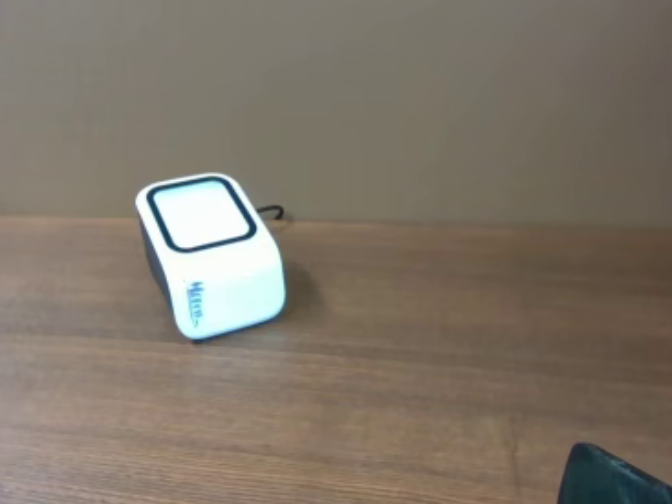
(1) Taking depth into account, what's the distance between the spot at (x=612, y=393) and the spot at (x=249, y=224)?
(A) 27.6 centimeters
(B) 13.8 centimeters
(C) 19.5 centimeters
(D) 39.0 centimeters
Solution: (A) 27.6 centimeters
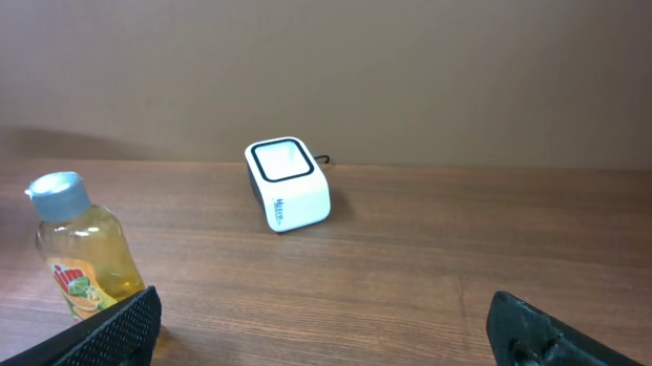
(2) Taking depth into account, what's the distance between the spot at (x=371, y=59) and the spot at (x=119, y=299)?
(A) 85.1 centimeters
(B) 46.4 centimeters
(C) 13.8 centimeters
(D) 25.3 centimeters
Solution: (B) 46.4 centimeters
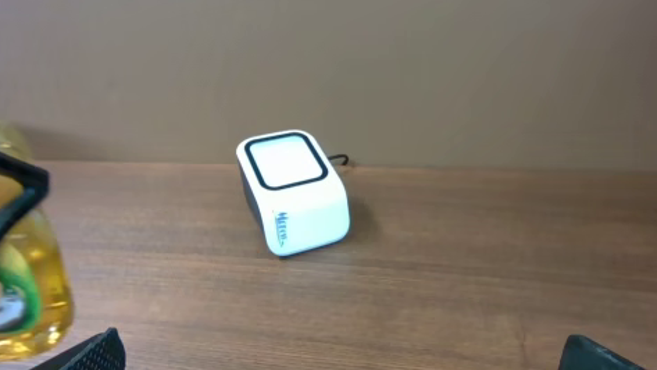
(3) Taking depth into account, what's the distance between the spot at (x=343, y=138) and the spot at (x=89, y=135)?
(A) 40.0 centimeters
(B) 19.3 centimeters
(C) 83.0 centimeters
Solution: (A) 40.0 centimeters
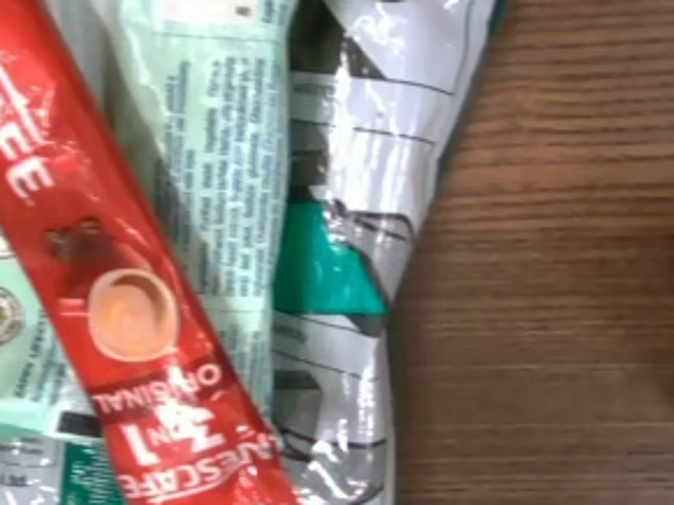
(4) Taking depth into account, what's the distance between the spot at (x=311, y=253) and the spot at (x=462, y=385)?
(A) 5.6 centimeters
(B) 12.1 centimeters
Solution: (A) 5.6 centimeters
